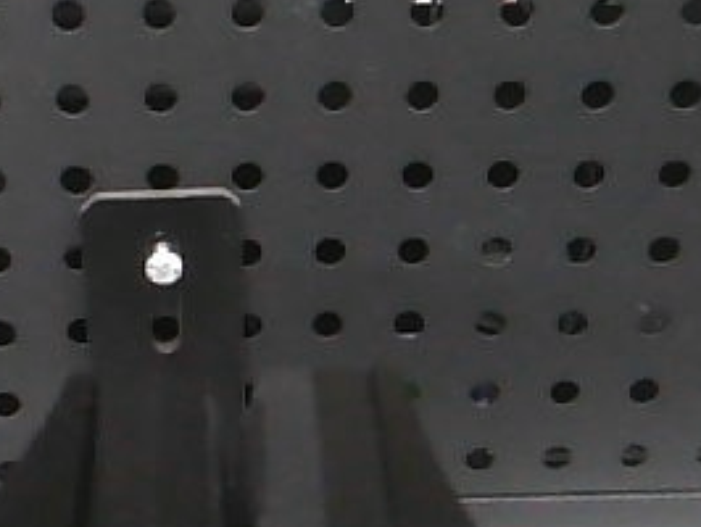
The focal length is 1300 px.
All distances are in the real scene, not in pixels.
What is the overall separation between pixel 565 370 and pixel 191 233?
0.080m

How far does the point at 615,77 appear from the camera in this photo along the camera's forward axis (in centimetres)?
23.8

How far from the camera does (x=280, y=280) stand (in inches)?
9.84

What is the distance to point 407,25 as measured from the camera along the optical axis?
0.228m

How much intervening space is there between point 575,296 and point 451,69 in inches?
2.11

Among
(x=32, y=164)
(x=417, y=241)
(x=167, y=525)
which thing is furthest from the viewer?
(x=417, y=241)

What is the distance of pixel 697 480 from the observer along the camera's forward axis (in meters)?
0.281

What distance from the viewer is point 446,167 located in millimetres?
243

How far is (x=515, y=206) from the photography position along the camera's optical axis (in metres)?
0.248

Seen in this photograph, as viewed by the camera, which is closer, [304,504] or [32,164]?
[304,504]

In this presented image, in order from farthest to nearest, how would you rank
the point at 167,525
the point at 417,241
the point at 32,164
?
the point at 417,241, the point at 32,164, the point at 167,525

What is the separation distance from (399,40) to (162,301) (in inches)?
2.61

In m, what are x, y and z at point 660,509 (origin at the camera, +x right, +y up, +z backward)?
(0.063, -0.050, -0.284)

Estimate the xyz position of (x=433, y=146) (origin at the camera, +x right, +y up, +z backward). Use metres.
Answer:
(0.015, 0.022, -0.240)

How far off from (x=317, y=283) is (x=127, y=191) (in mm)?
41

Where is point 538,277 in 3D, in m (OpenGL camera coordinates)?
(0.036, -0.002, -0.256)

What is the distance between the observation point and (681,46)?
0.237 meters

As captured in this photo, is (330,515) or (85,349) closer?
(330,515)

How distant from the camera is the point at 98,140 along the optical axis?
0.761 feet

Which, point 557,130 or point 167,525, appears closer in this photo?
point 167,525

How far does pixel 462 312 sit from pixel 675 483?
6.2cm

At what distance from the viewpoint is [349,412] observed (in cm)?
10.2
